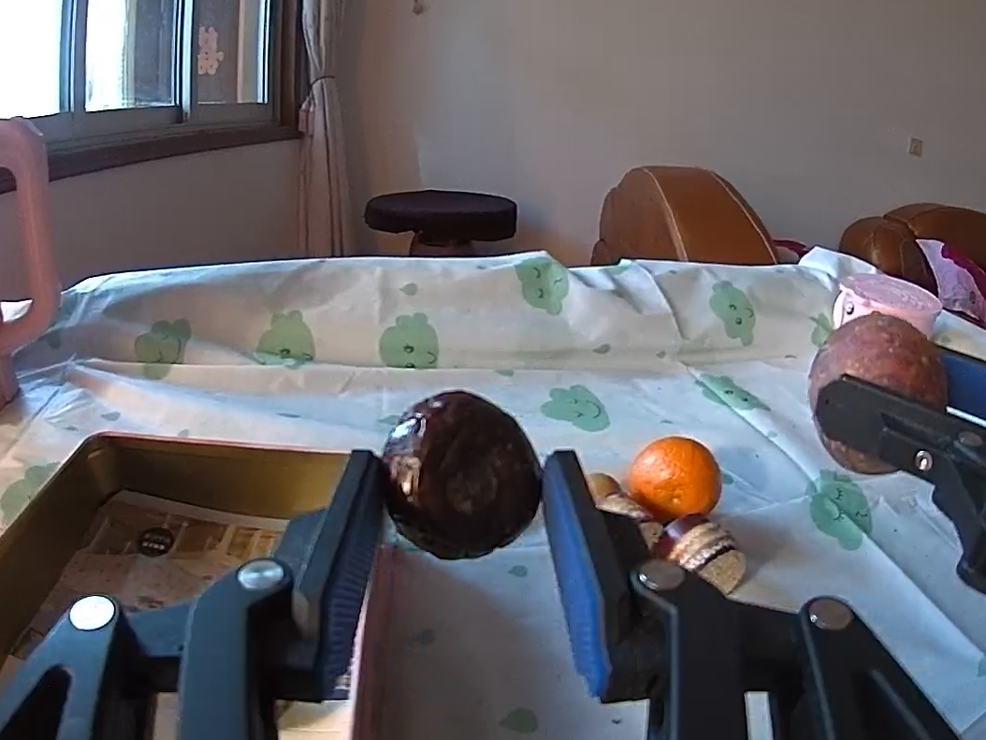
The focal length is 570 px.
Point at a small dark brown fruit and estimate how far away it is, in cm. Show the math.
Position in the image: (465, 473)
Opposite edges: (421, 401), (494, 548)
Size in the image = √((494 - 421)² + (548 - 401)²) = 164 px
Physical size ≈ 3.4 cm
Depth = focal length · physical size / size in the image = 570 · 3.4 / 164 = 11.8 cm
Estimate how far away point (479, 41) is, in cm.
231.9
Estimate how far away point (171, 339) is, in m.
0.385
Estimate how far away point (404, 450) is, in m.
0.112
